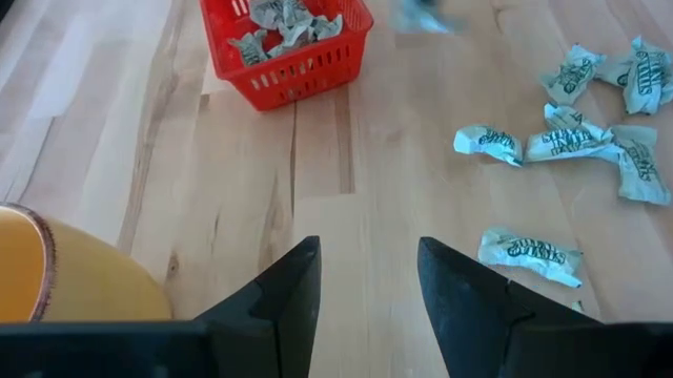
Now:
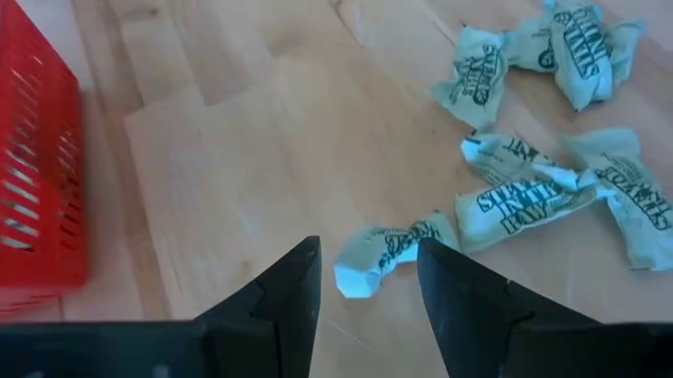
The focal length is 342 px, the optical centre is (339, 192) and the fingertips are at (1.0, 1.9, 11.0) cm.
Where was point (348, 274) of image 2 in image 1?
[462, 138]
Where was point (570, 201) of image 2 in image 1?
[594, 144]
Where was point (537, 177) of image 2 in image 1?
[581, 129]
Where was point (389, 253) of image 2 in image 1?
[486, 136]
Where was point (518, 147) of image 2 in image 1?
[579, 117]
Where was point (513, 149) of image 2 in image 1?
[575, 117]
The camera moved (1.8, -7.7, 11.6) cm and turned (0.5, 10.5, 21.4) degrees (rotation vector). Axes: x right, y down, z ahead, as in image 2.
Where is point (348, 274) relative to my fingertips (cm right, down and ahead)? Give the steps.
In image 1: (462, 138)
Lens distortion: small
Without the rotation = (462, 138) rotated by (-0.5, -10.5, -21.4) degrees = (370, 115)
Parallax in y = 115 - 274 = -159 px
Pixels from centre = 115 - 192 = -77 px
Depth = (focal length * move down - pixels from centre * move ahead) / parallax = (342 * (-7.7) - (-77) * 11.6) / (-159) = (-2633.4 - (-893.2)) / (-159) = -1740.2 / (-159) = 10.9 cm
Right of the camera = (x - centre x) * depth / focal length = (348 - 339) * 10.9 / 342 = 0.3 cm
Down from the camera = (y - centre y) * depth / focal length = (274 - 192) * 10.9 / 342 = 2.6 cm
Offset = (right, down, depth) - fingertips = (0.3, 2.6, 10.9) - (1.0, 1.9, 11.0) = (-0.7, 0.7, -0.1) cm
Would the fingertips close on that exact spot? yes
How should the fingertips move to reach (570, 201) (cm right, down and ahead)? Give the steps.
In image 1: (594, 144)
Lens distortion: small
Without the rotation = (594, 144) rotated by (-0.5, -10.5, -21.4) degrees = (479, 82)
Parallax in y = 82 - 201 = -119 px
Pixels from centre = 82 - 192 = -110 px
Depth = (focal length * move down - pixels from centre * move ahead) / parallax = (342 * (-7.7) - (-110) * 11.6) / (-119) = (-2633.4 - (-1276)) / (-119) = -1357.4 / (-119) = 11.4 cm
Right of the camera = (x - centre x) * depth / focal length = (570 - 339) * 11.4 / 342 = 7.7 cm
Down from the camera = (y - centre y) * depth / focal length = (201 - 192) * 11.4 / 342 = 0.3 cm
Offset = (right, down, depth) - fingertips = (7.7, 0.3, 11.4) - (1.0, 1.9, 11.0) = (6.7, -1.6, 0.4) cm
Would the fingertips close on that exact spot? no
